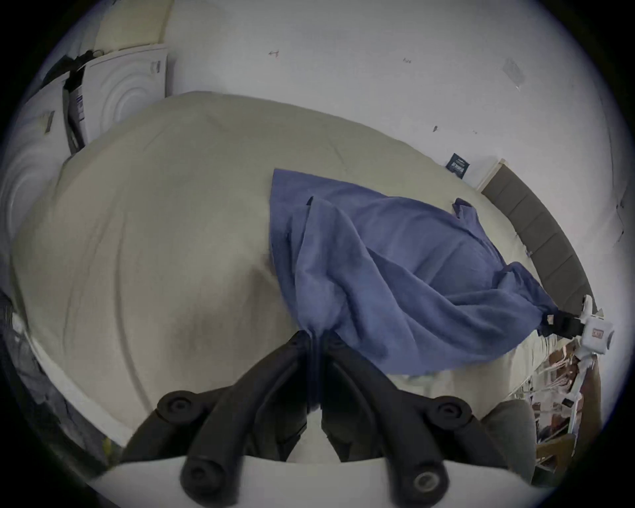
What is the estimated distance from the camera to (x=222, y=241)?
179 mm

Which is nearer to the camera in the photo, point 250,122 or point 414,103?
point 250,122

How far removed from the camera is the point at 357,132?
2.075 ft

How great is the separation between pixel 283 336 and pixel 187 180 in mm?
244

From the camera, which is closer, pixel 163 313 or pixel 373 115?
pixel 163 313

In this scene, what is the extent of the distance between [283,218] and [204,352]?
0.16m

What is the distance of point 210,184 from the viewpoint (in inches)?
8.61

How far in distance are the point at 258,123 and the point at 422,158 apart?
0.79 meters

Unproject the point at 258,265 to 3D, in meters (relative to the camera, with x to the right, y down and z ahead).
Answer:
(-0.058, 0.011, 0.177)

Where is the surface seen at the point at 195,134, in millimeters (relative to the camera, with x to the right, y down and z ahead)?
(-263, -258, 293)

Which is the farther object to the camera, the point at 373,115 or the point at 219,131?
the point at 373,115

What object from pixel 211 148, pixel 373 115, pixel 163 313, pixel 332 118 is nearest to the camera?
pixel 163 313

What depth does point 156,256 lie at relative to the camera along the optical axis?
14.5cm

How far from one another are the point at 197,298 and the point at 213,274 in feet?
0.09

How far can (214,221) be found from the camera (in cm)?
18.9

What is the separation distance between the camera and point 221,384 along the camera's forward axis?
0.11 metres

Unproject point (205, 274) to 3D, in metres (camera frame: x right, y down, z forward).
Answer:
(-0.105, 0.018, 0.156)

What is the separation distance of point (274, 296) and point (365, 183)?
0.28 m

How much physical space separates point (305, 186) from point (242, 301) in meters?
0.19

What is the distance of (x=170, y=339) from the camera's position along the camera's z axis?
11.4 centimetres

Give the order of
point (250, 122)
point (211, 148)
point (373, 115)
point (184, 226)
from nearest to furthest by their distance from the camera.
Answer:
point (184, 226) < point (211, 148) < point (250, 122) < point (373, 115)

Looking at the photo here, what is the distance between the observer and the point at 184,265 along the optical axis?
152 mm

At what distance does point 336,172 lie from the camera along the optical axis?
0.33 metres
